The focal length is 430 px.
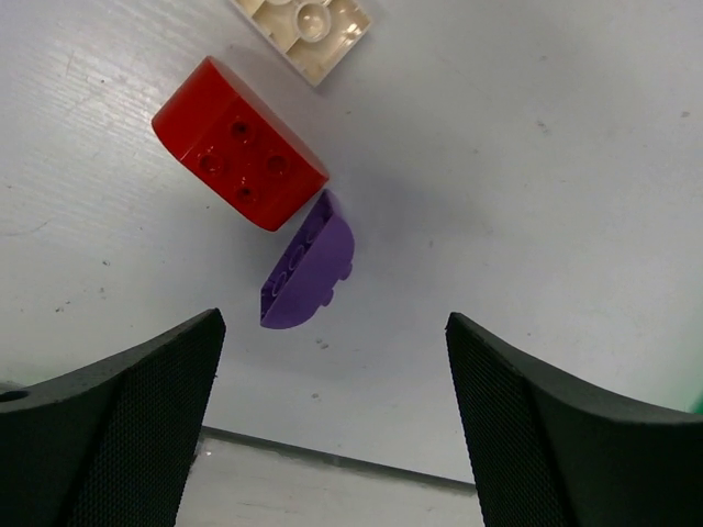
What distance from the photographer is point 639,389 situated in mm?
313

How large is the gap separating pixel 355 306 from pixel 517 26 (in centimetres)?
15.2

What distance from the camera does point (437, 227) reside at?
221 mm

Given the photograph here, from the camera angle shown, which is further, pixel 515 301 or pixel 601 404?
pixel 515 301

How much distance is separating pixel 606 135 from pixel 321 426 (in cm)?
23.3

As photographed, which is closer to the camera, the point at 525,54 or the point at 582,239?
the point at 525,54

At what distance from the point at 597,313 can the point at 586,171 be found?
99mm

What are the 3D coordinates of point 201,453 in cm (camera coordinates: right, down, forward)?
(-9.3, 11.8, 26.7)

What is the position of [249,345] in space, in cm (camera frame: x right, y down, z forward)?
(-5.5, 4.4, 23.7)

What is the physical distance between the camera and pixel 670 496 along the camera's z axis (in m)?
0.05

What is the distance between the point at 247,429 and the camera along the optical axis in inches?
10.53

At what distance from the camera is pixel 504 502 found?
0.09 m

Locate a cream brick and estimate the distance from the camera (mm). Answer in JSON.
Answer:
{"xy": [308, 24], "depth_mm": 150}

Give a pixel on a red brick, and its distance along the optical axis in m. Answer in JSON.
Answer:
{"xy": [238, 159], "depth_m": 0.150}

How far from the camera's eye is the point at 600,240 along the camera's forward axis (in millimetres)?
242

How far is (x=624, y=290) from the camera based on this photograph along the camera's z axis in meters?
0.26

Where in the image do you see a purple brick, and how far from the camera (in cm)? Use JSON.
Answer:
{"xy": [308, 264], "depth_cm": 18.3}

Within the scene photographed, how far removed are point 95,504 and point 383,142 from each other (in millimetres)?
166

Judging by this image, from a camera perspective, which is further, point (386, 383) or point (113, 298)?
point (386, 383)

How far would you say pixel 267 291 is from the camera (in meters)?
0.21
